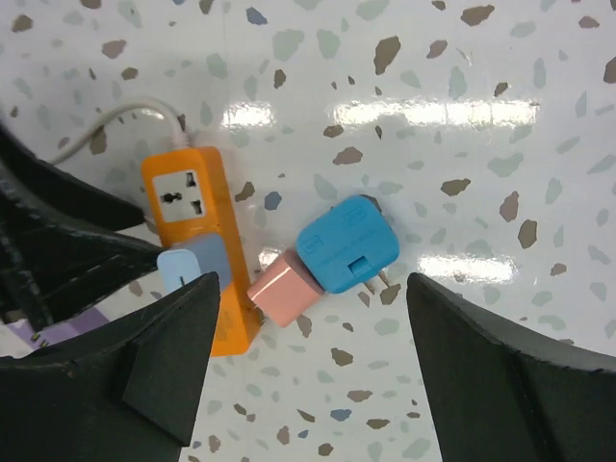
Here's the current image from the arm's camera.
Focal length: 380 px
In the left-right direction, how far is the pink block from the fingers? 2.1 centimeters to the left
Does the blue plug adapter seen at <347, 244> appear on the right-hand side relative to the gripper? (Y/N) Y
What's the forward offset of the pink block from the fingertips along the tool axis? 6.4 centimeters
Is my end effector aligned on the orange power strip inside 5 centimeters? (Y/N) N
